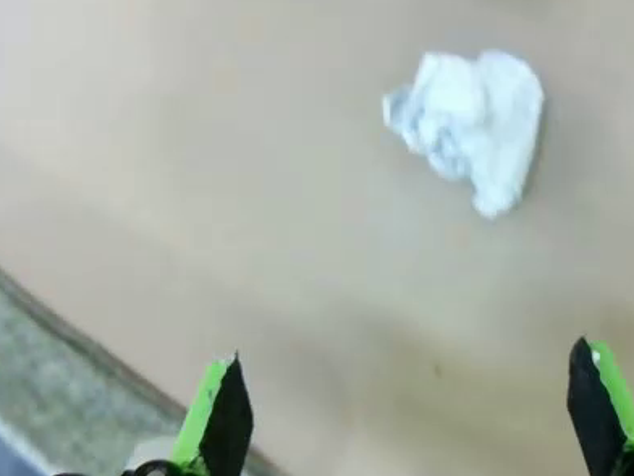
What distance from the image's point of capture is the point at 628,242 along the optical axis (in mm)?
199

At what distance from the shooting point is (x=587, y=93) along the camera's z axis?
203 millimetres

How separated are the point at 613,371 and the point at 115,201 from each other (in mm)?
236

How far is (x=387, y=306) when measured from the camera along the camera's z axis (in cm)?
23.2

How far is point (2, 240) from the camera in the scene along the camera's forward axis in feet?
1.02

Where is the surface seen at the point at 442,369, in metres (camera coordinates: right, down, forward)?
(0.048, 0.052, 0.225)

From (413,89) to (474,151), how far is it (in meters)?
0.03

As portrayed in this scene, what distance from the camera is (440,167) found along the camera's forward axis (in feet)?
0.68

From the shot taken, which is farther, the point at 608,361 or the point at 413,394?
the point at 413,394

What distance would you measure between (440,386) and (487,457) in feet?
0.12

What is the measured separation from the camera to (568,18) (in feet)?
0.67

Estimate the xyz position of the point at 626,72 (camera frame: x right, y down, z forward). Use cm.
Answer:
(11.6, -6.3, 19.7)

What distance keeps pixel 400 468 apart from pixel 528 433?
54 mm

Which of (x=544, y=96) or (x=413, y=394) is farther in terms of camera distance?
(x=413, y=394)

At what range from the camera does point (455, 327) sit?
0.22 m

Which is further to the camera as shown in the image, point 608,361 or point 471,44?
point 471,44

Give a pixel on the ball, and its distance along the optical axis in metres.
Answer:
(469, 127), 0.191 metres

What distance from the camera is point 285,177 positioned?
247 millimetres
